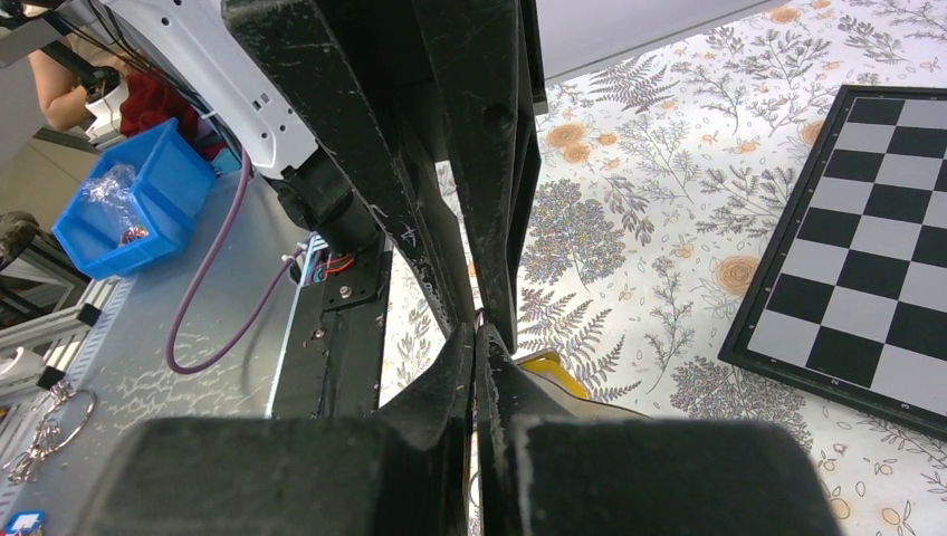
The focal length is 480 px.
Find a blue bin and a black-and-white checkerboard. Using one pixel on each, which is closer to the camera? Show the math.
Blue bin: pixel (172, 184), depth ≈ 76.4 cm
Black-and-white checkerboard: pixel (840, 326), depth ≈ 32.7 cm
Comparison: 32.7 < 76.4
Closer to the camera: black-and-white checkerboard
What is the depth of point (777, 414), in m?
0.327
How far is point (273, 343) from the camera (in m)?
0.550
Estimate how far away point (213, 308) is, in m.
0.632
